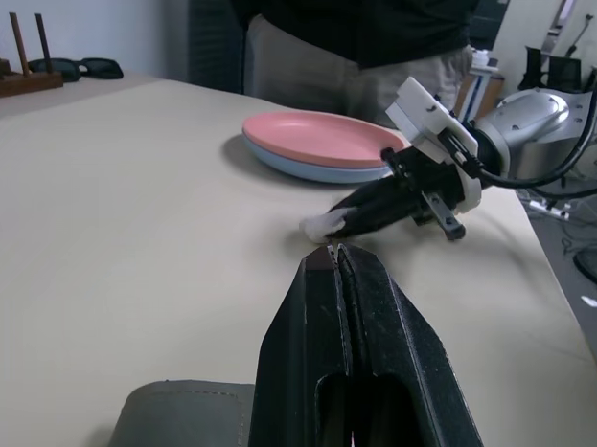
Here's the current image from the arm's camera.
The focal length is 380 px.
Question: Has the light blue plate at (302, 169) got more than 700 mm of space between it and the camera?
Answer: No

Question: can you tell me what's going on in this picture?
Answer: a gripper's black fingers reach over a pale table with stacked pink and blue plates, a grey item and sunglasses, while another robot arm reaches in from the right and a person stands behind.

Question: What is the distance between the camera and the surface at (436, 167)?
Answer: 276 mm

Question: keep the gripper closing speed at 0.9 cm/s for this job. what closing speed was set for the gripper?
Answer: 0.9 cm/s

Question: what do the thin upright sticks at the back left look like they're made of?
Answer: wood

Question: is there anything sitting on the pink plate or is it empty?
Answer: the pink plate looks empty.

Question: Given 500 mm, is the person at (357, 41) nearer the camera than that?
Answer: No

